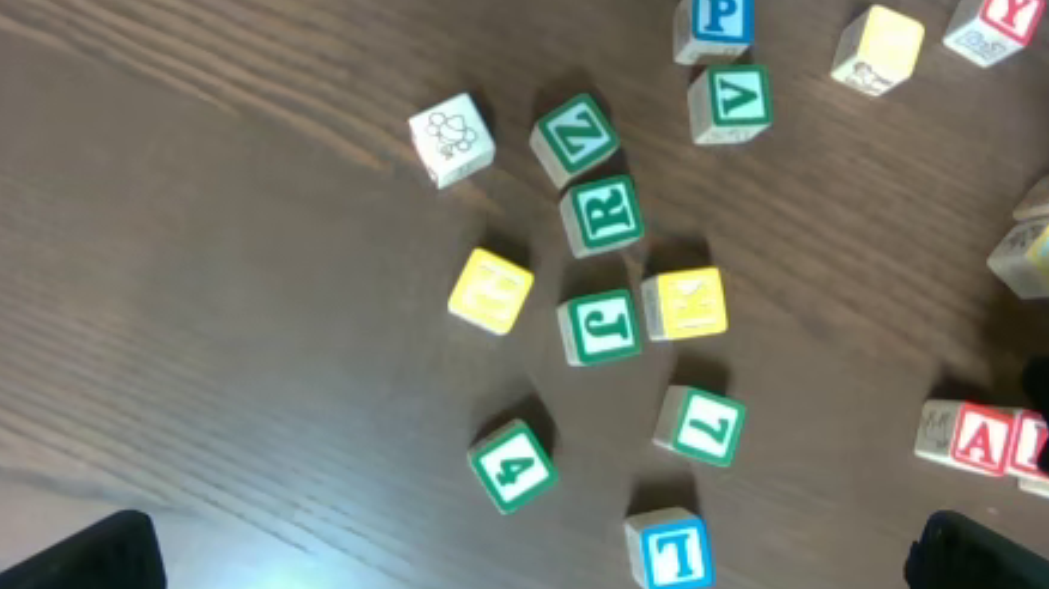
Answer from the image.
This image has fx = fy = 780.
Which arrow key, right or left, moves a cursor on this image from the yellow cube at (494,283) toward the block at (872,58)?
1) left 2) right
2)
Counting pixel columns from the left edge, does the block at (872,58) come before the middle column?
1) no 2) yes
1)
